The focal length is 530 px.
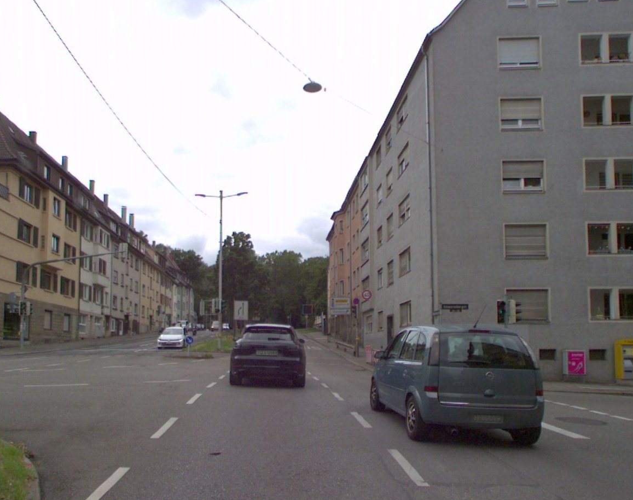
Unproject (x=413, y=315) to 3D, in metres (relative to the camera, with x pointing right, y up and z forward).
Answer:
(4.59, -3.26, 26.53)

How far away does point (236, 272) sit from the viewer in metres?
47.2

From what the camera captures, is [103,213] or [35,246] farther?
[103,213]

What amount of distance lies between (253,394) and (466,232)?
1478 cm

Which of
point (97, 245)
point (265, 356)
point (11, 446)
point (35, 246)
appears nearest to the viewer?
point (11, 446)

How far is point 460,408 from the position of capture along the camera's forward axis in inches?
255

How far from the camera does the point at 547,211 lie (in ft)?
77.5

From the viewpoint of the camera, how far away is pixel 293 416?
8.62 meters

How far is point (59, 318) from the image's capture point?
42.1 meters

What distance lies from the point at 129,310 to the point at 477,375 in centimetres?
5554

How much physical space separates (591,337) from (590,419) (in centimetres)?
1442

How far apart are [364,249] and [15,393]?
1285 inches

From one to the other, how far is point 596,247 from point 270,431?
2202 centimetres

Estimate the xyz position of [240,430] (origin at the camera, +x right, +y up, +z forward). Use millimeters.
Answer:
(-1106, -2526, 7203)

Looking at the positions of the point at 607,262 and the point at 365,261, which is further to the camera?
the point at 365,261

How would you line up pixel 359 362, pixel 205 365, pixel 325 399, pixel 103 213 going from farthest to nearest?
pixel 103 213
pixel 359 362
pixel 205 365
pixel 325 399

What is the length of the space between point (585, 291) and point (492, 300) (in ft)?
12.3

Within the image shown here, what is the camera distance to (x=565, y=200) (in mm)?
23714

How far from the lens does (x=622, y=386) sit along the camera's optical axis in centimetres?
2143

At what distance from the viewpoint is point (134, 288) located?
67006 millimetres

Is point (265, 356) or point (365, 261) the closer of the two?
point (265, 356)

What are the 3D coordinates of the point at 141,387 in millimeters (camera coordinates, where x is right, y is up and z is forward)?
(-4124, -3169, 11748)

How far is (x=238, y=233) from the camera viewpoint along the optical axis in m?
49.6
